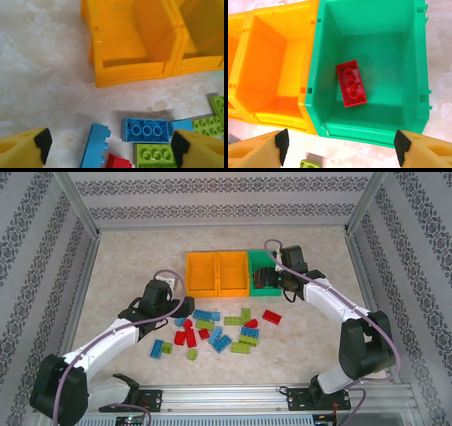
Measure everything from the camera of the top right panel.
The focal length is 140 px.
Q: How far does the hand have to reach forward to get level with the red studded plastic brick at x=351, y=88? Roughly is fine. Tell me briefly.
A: About 11 centimetres.
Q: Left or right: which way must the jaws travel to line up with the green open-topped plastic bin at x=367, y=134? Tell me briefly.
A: right
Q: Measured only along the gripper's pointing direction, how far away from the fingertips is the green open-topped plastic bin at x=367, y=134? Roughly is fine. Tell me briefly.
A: Approx. 5 centimetres.
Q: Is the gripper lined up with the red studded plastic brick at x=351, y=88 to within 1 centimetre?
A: Nope
